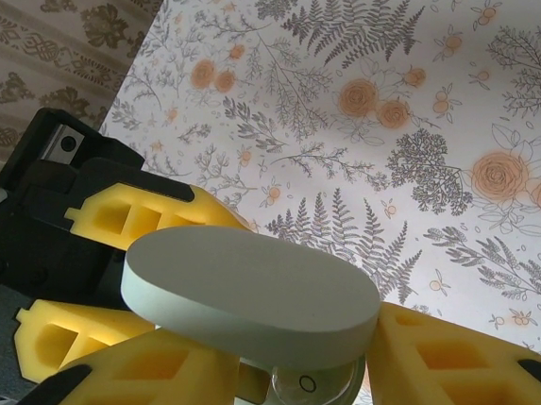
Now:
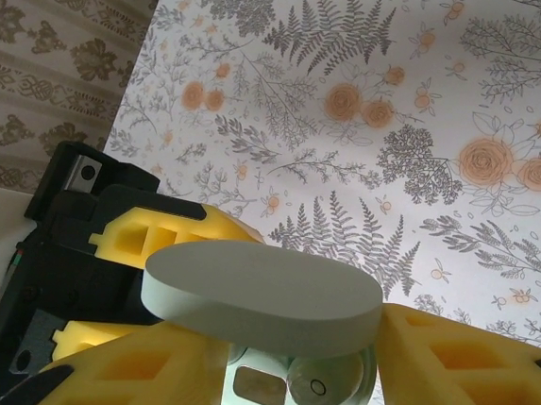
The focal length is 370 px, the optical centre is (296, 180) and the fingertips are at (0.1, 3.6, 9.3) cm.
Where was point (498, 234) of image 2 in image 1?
[503, 252]
